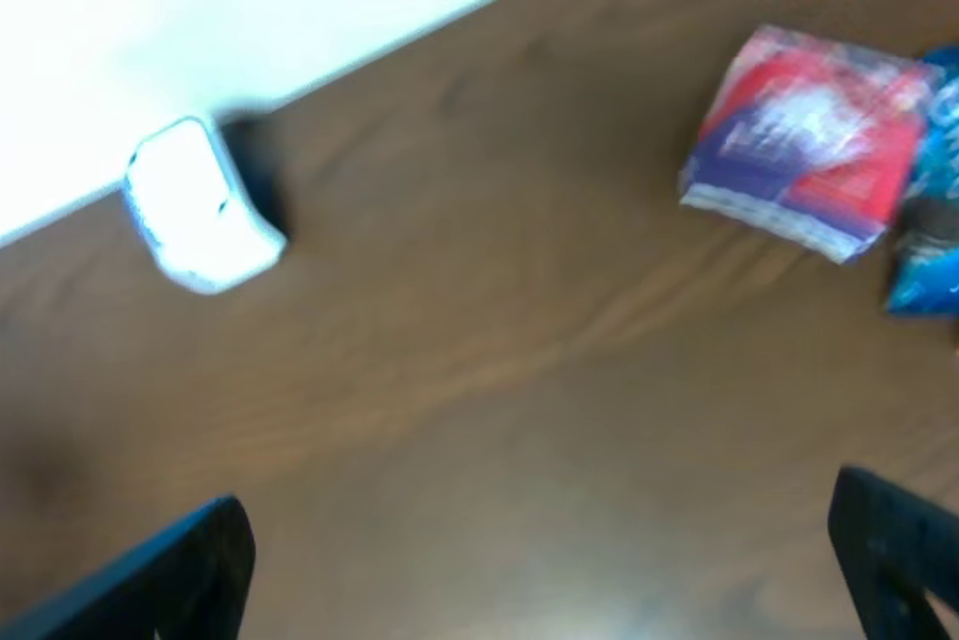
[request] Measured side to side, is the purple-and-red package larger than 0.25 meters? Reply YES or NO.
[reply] NO
